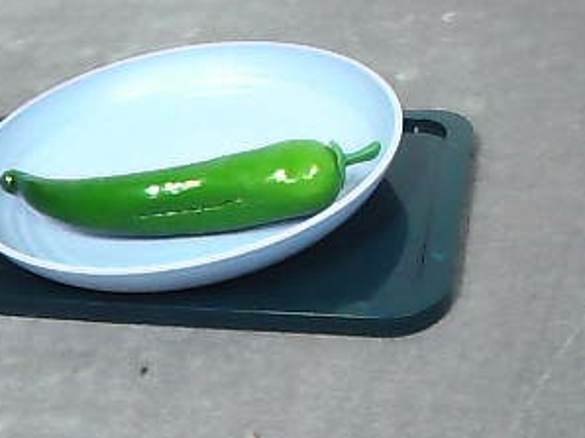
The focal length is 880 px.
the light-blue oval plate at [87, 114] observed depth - 45.8cm
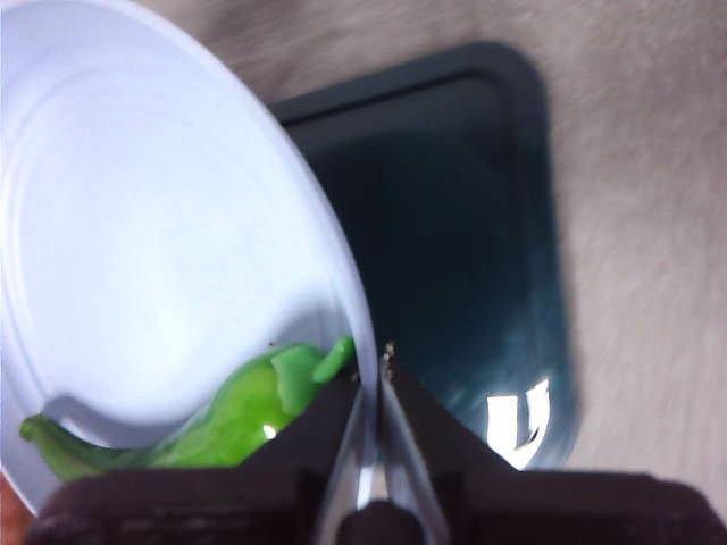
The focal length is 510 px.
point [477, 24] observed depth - 19.7cm
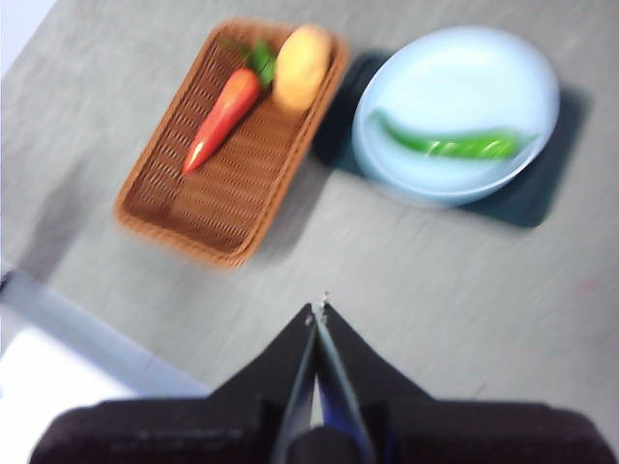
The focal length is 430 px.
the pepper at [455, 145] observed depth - 44.8cm
